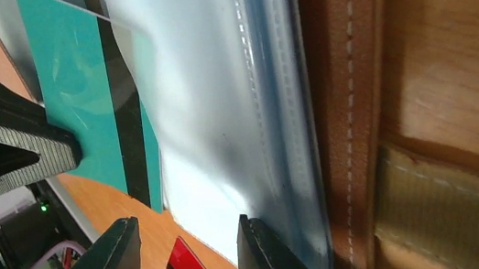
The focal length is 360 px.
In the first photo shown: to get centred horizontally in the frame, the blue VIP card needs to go right.
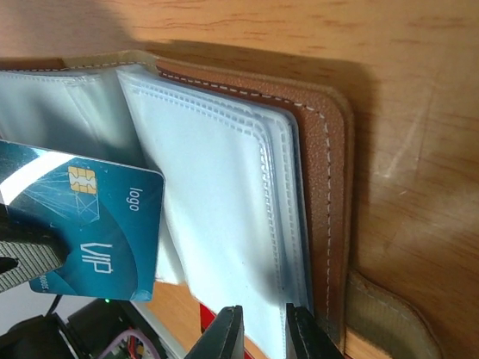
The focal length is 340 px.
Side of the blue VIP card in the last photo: left.
